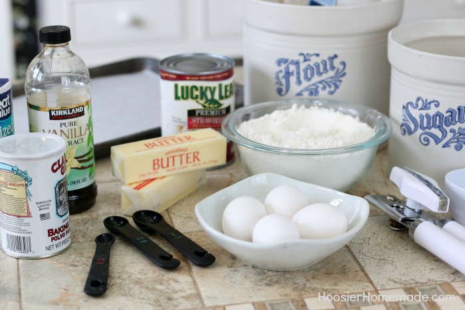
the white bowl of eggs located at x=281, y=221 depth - 84.7 cm
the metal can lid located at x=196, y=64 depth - 108.6 cm
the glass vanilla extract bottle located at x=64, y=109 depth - 93.1 cm
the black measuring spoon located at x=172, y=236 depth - 91.5 cm
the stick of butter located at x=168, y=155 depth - 98.0 cm
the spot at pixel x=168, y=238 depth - 91.2 cm
